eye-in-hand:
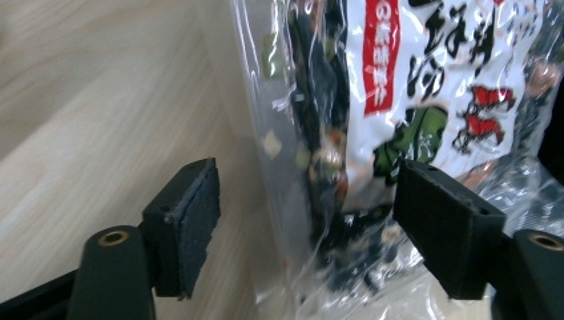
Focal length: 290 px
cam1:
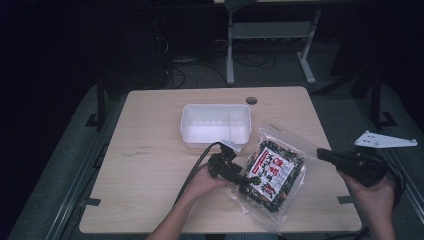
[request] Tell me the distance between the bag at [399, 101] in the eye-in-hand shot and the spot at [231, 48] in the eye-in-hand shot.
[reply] I'd say 9.6 centimetres.
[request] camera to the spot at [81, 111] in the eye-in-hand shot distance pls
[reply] Maybe 11.3 centimetres.
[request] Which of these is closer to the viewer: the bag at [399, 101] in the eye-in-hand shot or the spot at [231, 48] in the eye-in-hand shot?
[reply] It looks like the bag at [399, 101] in the eye-in-hand shot is nearer.
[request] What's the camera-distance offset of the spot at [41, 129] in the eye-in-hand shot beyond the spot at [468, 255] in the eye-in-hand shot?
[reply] The spot at [41, 129] in the eye-in-hand shot sits 3.7 centimetres further back.
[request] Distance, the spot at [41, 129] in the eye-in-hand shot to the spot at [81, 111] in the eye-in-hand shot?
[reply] I get 1.5 centimetres.
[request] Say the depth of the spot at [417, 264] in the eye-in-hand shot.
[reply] Roughly 12.8 centimetres from the viewpoint.
